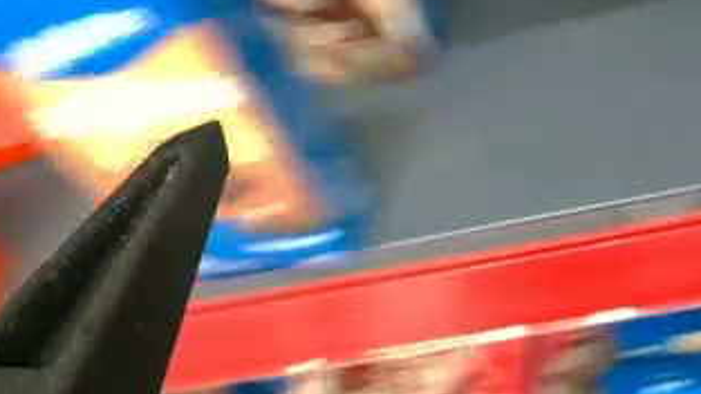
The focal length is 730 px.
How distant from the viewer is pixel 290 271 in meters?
0.309

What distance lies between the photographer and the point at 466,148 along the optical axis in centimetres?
32.4

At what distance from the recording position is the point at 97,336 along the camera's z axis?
8.7 cm

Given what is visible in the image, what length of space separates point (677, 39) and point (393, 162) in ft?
0.468

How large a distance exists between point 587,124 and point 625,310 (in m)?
0.082

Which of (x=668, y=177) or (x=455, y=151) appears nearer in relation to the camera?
(x=668, y=177)

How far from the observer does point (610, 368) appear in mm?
530

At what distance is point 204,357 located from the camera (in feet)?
1.076

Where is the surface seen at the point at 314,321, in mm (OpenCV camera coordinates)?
(-14, 52, 310)

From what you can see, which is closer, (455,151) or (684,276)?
(684,276)

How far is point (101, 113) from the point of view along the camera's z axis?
25.4cm

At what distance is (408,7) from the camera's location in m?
0.344

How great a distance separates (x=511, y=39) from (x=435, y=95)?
1.98 inches

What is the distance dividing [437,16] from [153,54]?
20.5 centimetres

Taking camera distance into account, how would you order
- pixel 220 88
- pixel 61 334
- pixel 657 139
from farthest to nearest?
pixel 657 139
pixel 220 88
pixel 61 334

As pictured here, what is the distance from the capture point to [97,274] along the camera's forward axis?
3.78 inches

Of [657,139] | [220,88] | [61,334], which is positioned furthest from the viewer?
[657,139]

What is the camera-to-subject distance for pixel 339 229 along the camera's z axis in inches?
11.38

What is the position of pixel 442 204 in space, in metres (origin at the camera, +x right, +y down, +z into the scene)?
(0.039, 0.003, 0.307)

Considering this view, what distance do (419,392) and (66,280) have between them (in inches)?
15.06

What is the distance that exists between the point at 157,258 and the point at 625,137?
0.786 feet

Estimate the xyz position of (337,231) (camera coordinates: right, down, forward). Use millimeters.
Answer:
(-4, 13, 287)
